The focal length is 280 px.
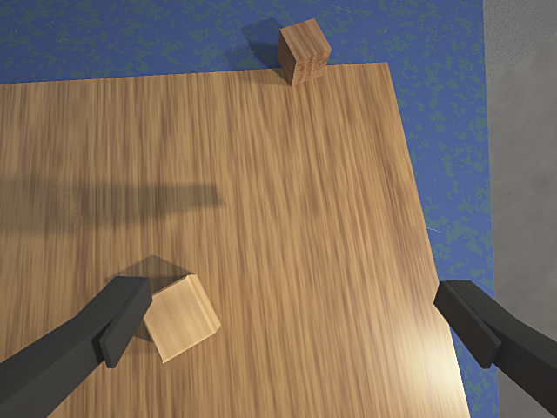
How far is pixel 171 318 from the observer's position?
15.9 cm

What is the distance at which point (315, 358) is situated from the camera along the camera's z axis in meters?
0.185

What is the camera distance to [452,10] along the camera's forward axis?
258 mm

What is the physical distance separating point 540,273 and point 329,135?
0.499 m

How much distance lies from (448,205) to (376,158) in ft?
0.215

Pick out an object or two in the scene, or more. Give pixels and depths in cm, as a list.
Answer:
- block (180, 317): 15.9 cm

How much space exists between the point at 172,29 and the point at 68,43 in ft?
0.267

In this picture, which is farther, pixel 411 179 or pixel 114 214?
pixel 411 179

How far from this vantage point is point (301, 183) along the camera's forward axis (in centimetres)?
21.0

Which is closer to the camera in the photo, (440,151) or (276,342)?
(276,342)

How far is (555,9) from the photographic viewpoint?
1.371 m

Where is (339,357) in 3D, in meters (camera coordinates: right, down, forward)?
(0.040, 0.097, 0.186)

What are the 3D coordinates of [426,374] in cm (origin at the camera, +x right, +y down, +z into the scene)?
(9.8, 11.0, 18.7)

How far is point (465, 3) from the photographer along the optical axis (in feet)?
0.856

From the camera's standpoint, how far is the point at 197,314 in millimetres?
160

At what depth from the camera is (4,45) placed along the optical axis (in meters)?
0.219

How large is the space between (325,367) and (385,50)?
0.254 meters
